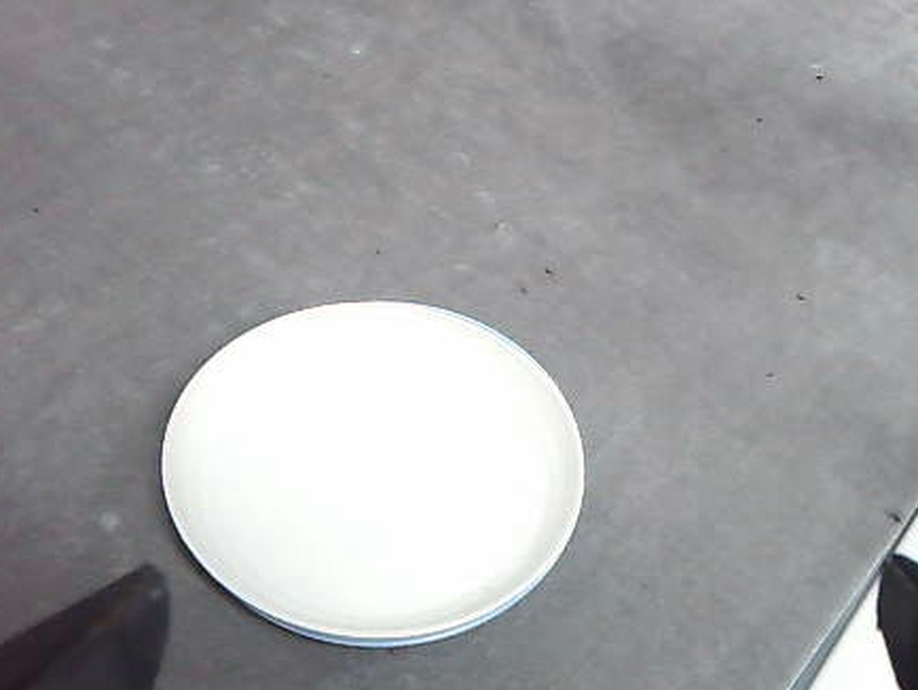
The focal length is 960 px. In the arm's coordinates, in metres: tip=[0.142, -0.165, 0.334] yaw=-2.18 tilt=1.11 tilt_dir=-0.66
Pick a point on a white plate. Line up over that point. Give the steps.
White plate: pixel (375, 470)
Going straight down, the gripper lands: below the picture
Error right in the picture ≈ -0.050 m
Error up in the picture ≈ 0.231 m
Picture right, in the arm's axes = (cos(yaw), sin(yaw)) = (cos(-2.18), sin(-2.18)) = (-0.572, -0.820)
Picture up, in the arm's axes = (-sin(yaw), cos(yaw)) = (0.820, -0.572)
Move = error right * picture right + error up * picture up = -0.050 * (-0.572, -0.820) + 0.231 * (0.820, -0.572) = (0.218, -0.091) m
New position = tip + move = (0.142, -0.165) + (0.218, -0.091) = (0.360, -0.256) m
Distance to move = sqrt(0.218^2 + (-0.091)^2) = 0.236 m
Lined up before the move (within 0.02 m)? 0.236 >= 0.02, so no
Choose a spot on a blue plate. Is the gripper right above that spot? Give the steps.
Blue plate: pixel (345, 638)
Going straight down, the gripper lands: below the picture
Error right in the picture ≈ -0.053 m
Error up in the picture ≈ 0.140 m
Picture right, in the arm's axes = (cos(yaw), sin(yaw)) = (cos(-2.18), sin(-2.18)) = (-0.572, -0.820)
Picture up, in the arm's axes = (-sin(yaw), cos(yaw)) = (0.820, -0.572)
Move = error right * picture right + error up * picture up = -0.053 * (-0.572, -0.820) + 0.140 * (0.820, -0.572) = (0.145, -0.037) m
New position = tip + move = (0.142, -0.165) + (0.145, -0.037) = (0.287, -0.202) m
Distance to move = sqrt(0.145^2 + (-0.037)^2) = 0.150 m
Lined up (within 0.02 m)? 0.150 >= 0.02, so no
